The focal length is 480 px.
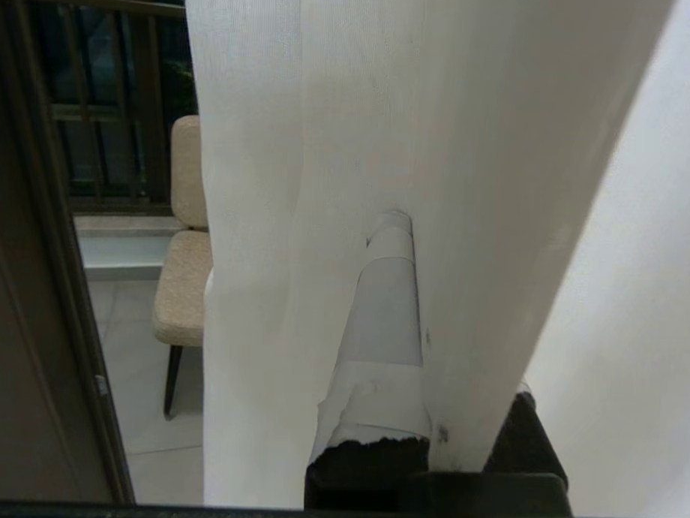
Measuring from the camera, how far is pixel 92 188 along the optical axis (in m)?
2.076

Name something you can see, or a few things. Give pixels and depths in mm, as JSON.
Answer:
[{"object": "beige chair", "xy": [188, 269], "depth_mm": 1659}]

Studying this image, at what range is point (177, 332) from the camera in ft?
4.820

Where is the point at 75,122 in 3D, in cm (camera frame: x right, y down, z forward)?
(-101.9, -51.7, 189.9)

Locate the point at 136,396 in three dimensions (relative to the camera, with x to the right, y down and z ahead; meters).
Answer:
(-0.713, 0.470, 1.713)

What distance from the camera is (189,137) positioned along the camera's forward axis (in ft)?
5.653

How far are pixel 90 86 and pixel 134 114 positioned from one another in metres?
0.169

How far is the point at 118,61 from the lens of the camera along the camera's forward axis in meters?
1.792

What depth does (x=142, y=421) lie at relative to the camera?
64.47 inches

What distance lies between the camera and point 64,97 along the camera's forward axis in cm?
183.7

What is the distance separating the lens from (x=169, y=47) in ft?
5.884

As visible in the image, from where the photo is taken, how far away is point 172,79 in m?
1.869
